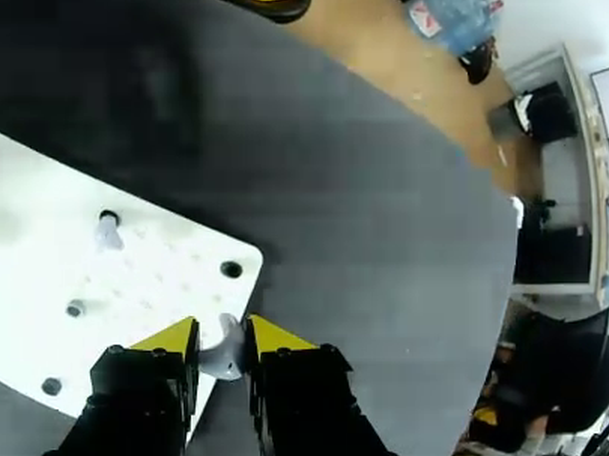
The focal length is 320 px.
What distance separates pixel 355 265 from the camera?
0.834ft

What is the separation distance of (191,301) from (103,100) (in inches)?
5.85

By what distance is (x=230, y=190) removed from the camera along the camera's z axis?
21.0cm

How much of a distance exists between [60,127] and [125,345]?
150 millimetres

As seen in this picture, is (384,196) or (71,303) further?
(384,196)

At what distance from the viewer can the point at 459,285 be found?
324 millimetres

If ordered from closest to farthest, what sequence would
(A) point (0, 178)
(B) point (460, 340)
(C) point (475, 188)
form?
(A) point (0, 178) < (B) point (460, 340) < (C) point (475, 188)

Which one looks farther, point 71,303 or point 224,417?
point 224,417

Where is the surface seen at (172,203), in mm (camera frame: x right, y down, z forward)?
(-84, -15, 190)

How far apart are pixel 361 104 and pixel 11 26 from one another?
0.313 m

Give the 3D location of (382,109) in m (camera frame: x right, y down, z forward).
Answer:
(0.078, -0.110, 0.283)

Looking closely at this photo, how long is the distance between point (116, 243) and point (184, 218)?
4.5 centimetres

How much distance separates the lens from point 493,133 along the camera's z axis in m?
1.790

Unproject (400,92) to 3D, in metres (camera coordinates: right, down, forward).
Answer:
(0.487, -0.625, 1.384)

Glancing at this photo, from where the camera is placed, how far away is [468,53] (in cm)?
167.2

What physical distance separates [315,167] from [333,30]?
1308 mm

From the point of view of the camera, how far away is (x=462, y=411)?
339 millimetres

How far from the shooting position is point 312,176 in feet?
0.788

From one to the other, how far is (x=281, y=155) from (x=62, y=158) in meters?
0.155

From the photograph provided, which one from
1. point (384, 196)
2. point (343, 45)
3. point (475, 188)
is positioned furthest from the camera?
point (343, 45)

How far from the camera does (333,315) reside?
24.2cm

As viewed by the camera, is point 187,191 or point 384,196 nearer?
point 187,191

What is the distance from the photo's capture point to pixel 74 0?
155 millimetres
